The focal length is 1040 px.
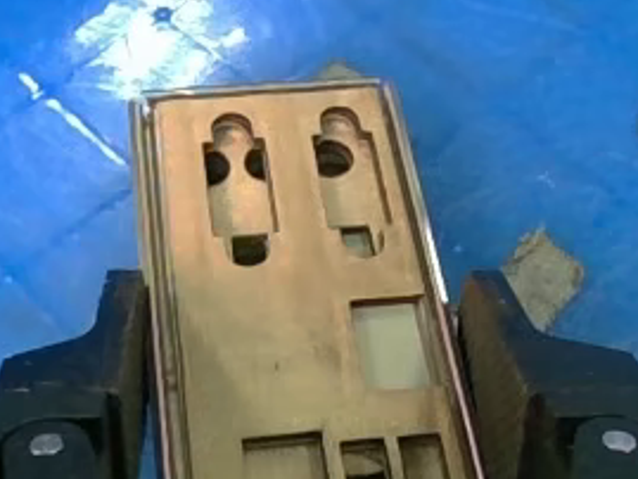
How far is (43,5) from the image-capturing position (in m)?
0.232

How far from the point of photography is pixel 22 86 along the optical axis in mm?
218

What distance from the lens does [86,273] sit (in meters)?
0.193

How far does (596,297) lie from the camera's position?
0.637 feet

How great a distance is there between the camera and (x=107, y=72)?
0.724 feet

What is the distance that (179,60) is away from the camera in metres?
0.224

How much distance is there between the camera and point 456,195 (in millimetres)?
206

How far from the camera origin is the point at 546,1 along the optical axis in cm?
23.8

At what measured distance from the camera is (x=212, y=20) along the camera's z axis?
0.231 metres

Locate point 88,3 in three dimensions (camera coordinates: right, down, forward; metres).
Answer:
(-0.052, -0.053, 0.232)
